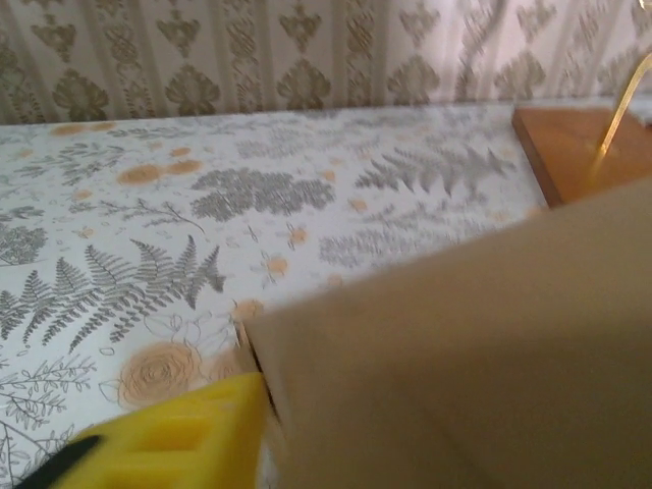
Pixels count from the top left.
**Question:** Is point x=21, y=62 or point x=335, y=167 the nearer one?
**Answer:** point x=335, y=167

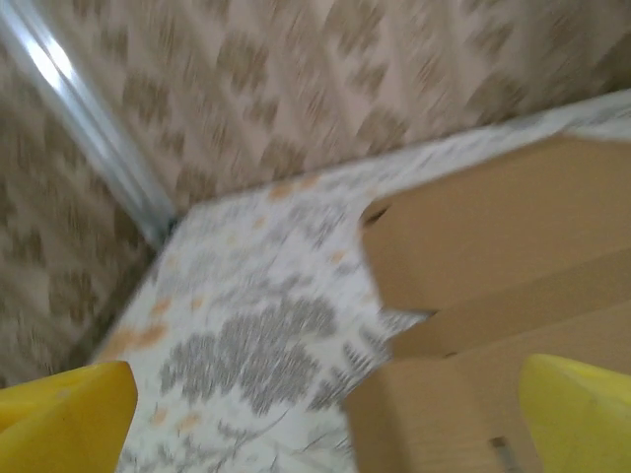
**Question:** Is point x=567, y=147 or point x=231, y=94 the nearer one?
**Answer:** point x=567, y=147

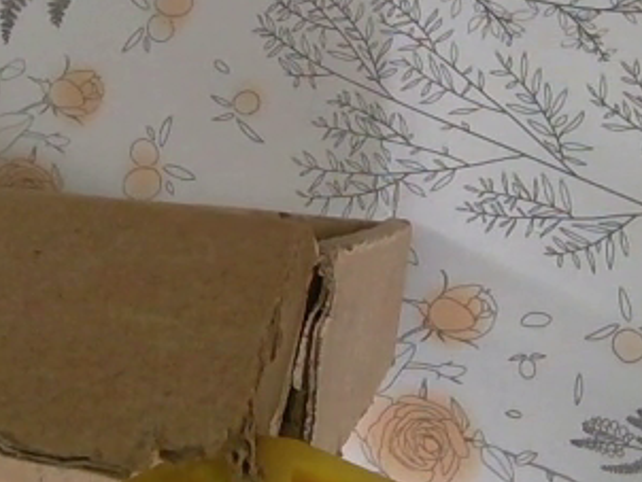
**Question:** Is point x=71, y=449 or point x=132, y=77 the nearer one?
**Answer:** point x=71, y=449

